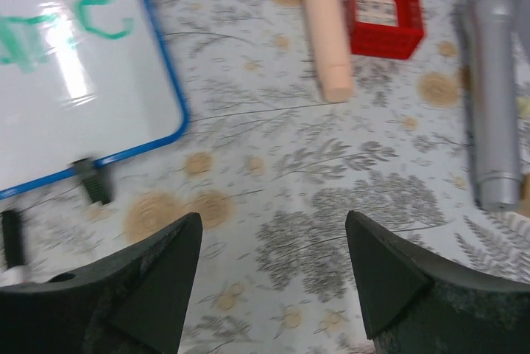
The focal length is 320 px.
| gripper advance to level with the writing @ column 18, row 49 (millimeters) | 93 |
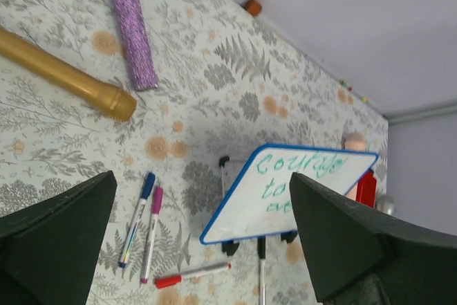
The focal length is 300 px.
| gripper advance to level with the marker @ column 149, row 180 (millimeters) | 168 |
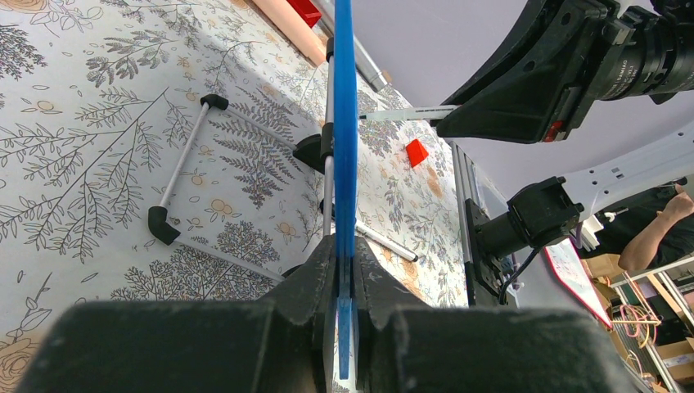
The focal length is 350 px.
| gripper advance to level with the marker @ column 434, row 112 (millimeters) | 151 |
